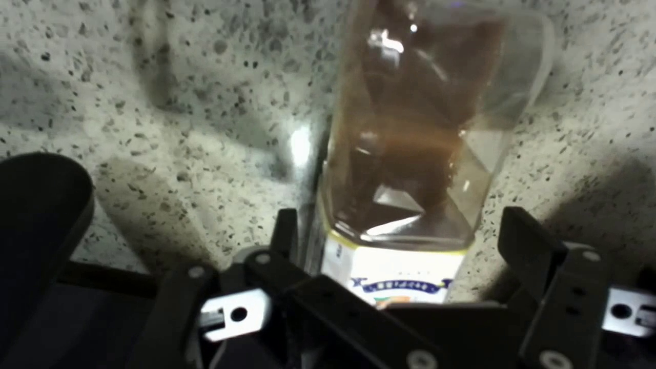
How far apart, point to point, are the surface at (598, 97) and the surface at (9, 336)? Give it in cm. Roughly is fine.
24 centimetres
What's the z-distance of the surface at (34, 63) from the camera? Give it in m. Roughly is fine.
0.14 metres
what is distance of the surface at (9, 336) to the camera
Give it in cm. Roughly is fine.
10 centimetres
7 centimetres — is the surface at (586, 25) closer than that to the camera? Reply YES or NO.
NO
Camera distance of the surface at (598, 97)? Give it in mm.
176 millimetres
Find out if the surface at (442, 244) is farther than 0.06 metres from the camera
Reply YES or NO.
YES
